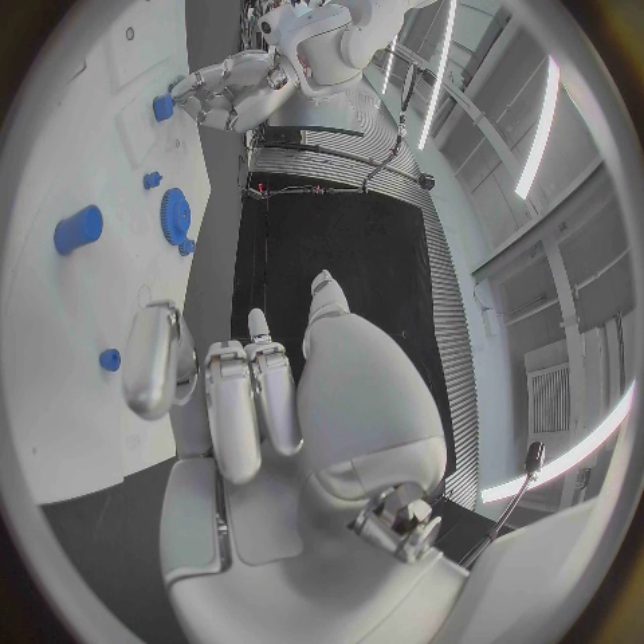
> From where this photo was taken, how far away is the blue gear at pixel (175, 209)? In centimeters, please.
17.3 centimeters
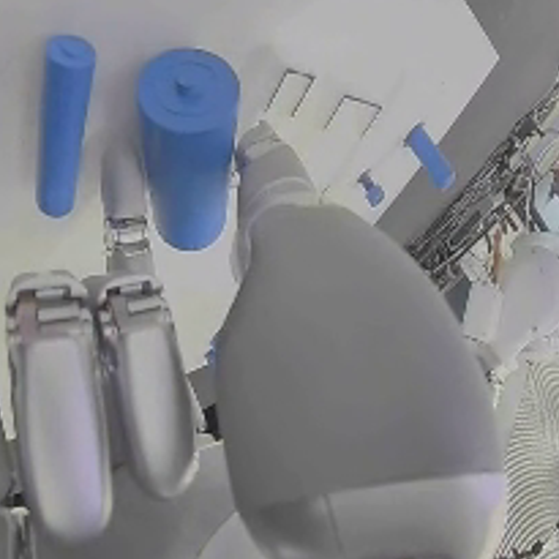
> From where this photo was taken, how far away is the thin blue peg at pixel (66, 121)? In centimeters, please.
9.3 centimeters
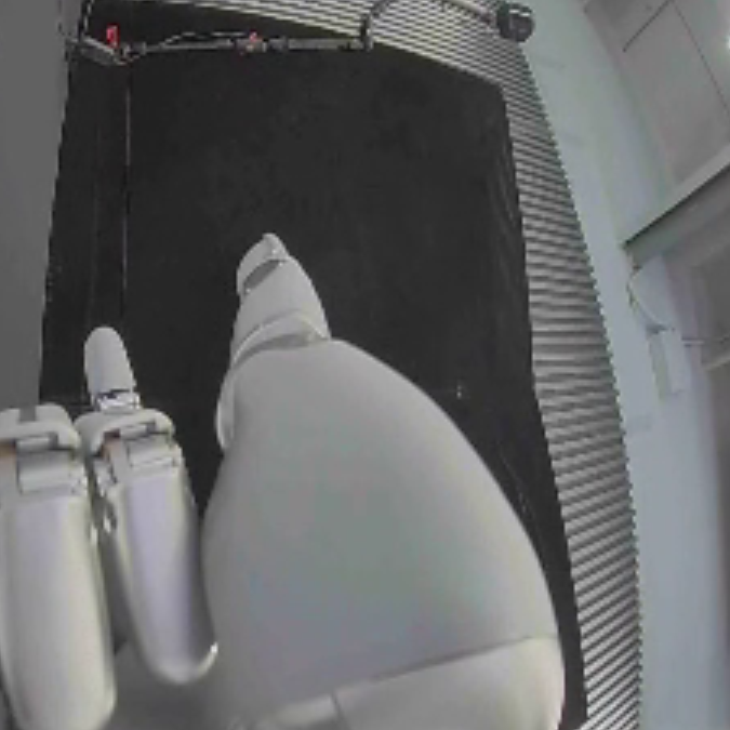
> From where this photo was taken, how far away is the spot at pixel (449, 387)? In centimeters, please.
118.9 centimeters
